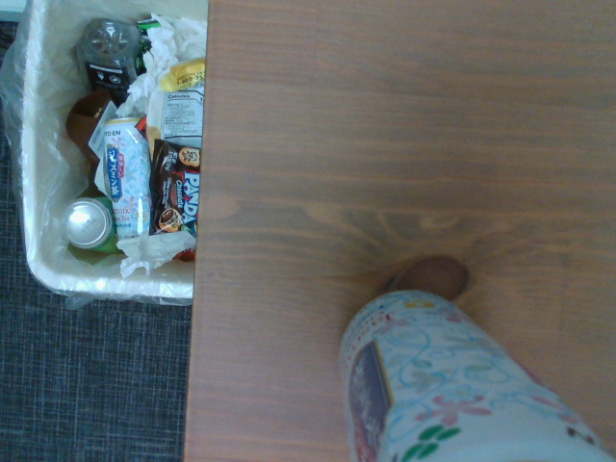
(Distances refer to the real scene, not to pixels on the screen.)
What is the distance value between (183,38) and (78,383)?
67.1cm

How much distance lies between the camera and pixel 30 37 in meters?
0.589

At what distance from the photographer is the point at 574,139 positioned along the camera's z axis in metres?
0.228

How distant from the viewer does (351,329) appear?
0.220m

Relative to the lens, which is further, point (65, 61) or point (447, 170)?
point (65, 61)

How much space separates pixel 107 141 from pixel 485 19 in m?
0.538

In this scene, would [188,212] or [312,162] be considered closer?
[312,162]

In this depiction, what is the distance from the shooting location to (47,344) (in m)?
1.024

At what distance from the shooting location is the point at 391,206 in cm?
23.2

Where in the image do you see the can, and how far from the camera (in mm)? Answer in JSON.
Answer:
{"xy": [453, 385], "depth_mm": 139}

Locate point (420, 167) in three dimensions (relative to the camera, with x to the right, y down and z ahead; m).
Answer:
(0.044, -0.023, 0.230)

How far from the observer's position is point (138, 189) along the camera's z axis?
26.37 inches

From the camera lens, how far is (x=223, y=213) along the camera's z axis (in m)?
0.234

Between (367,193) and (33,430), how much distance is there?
1.023 m

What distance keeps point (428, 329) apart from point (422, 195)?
0.068 metres

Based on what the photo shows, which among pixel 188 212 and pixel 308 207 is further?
pixel 188 212

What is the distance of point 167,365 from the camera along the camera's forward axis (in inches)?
40.07

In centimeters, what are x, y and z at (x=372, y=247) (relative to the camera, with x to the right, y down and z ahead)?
(2.6, 0.9, 23.3)
